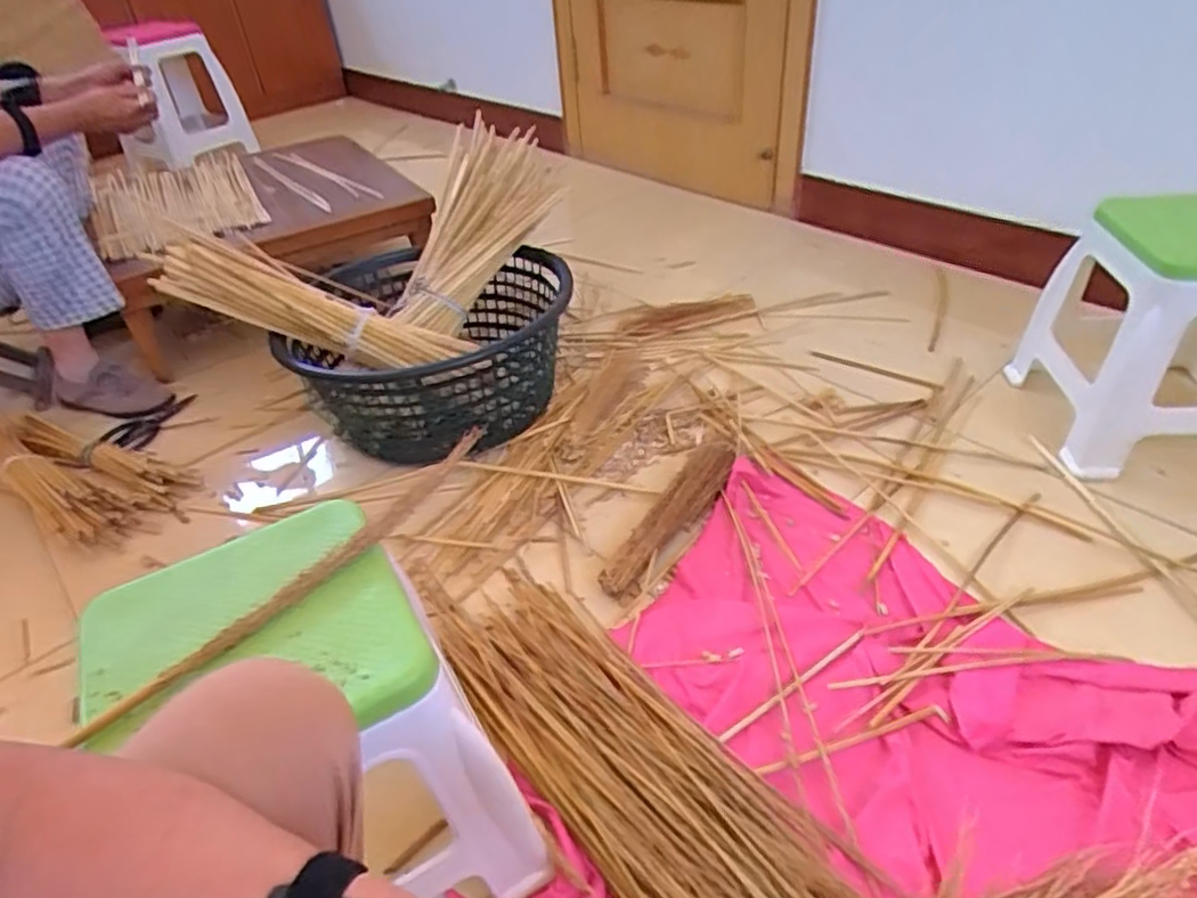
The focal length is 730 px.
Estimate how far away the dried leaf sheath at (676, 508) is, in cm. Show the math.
Endpoints: (729, 442), (611, 596)
Real size ≈ 28.3 cm
Size in pixels = √((729 − 611)² + (596 − 442)²) = 194 px
Depth = focal length × real size / size in pixels = 730 × 28.3 / 194 = 106.5 cm
